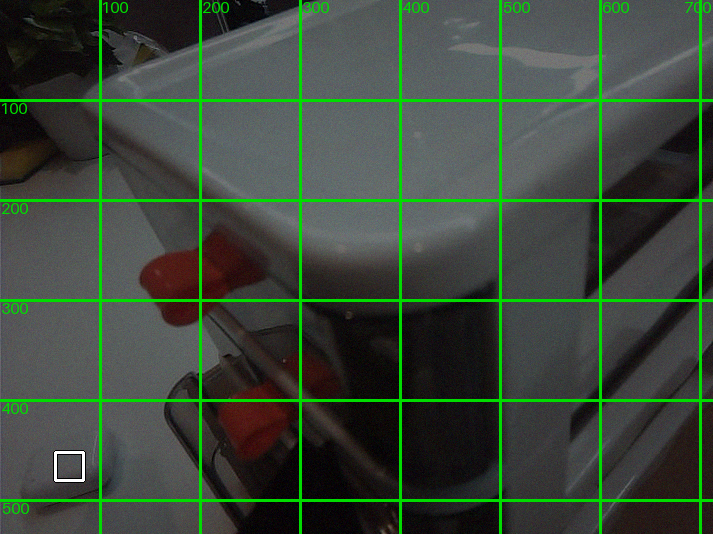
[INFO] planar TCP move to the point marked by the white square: 18.2 centimeters to the left, 19.8 centimeters down
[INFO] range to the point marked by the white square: 32.5 centimeters
